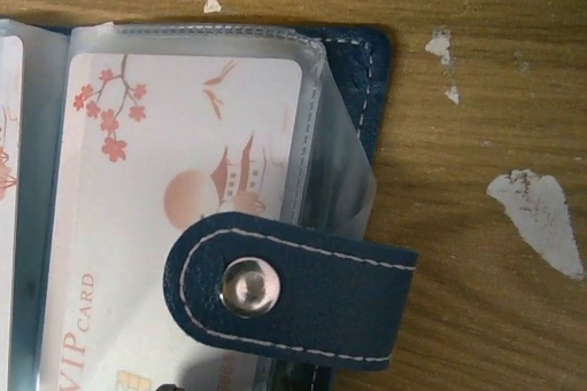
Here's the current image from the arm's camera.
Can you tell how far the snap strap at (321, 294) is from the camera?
The camera sees the snap strap at (321, 294) at a depth of 0.074 m.
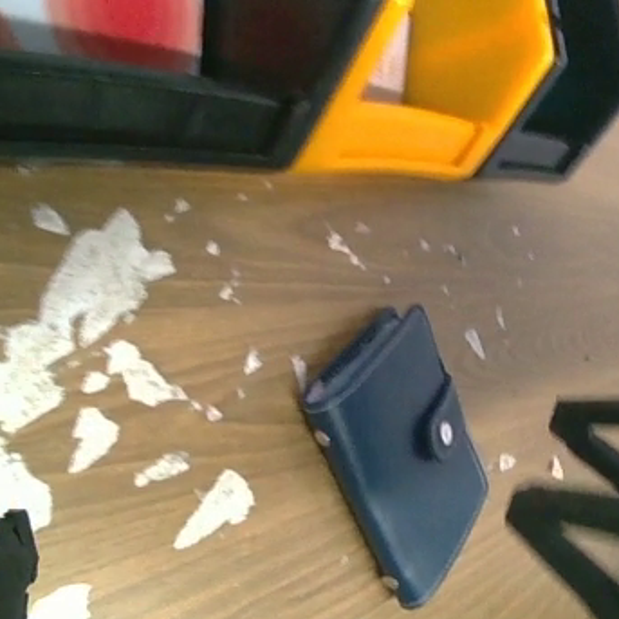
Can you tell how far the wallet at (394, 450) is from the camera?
The camera sees the wallet at (394, 450) at a depth of 0.282 m.
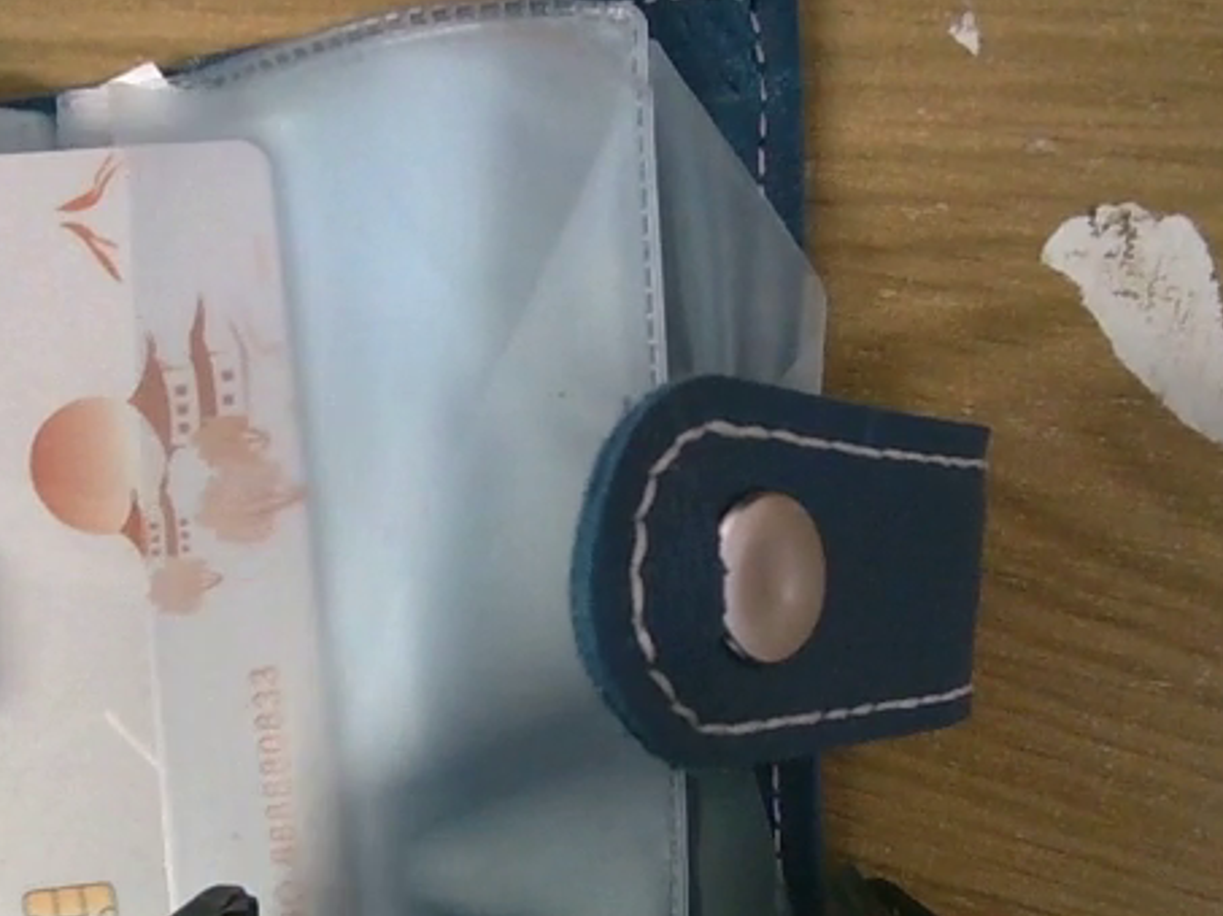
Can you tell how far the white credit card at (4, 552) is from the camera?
The camera sees the white credit card at (4, 552) at a depth of 0.100 m.
